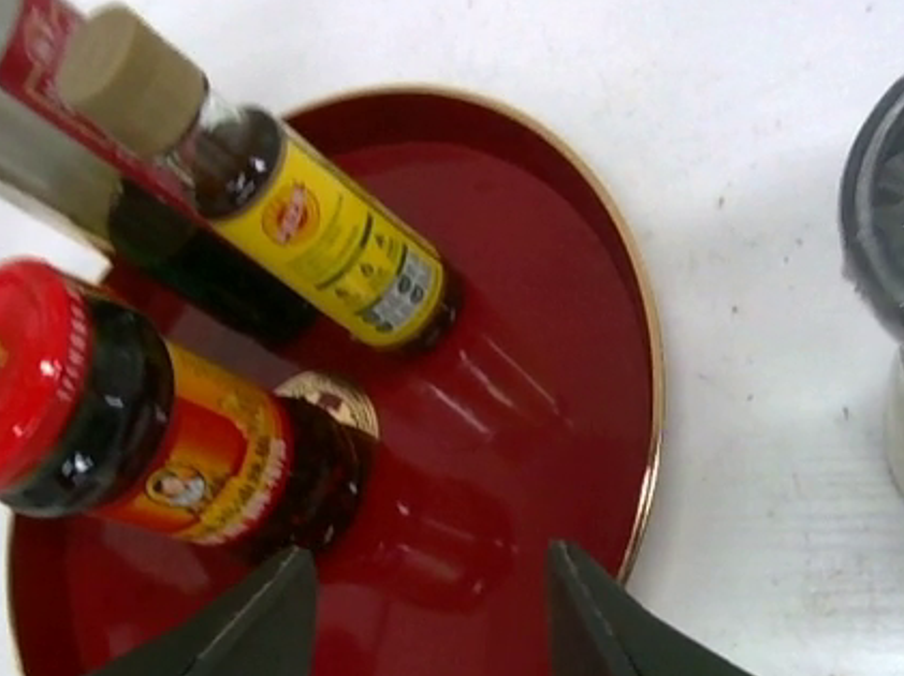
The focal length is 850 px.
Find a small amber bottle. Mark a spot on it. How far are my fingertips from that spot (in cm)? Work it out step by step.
Where the fingertips would meet: pixel (428, 563), depth ≈ 14.9 cm
Small amber bottle: pixel (254, 179), depth ≈ 23.5 cm
Ahead = object depth - fingertip depth = 23.5 - 14.9 = 8.6 cm
Right of the fingertips ≈ -5.1 cm
Down from the fingertips ≈ -9.6 cm
Distance = √(ahead² + right² + down²) = √(8.6² + (-5.1)² + (-9.6)²) = 13.9 cm
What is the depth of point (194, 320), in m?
0.394
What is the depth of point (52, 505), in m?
0.225
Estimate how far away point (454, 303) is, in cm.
31.3
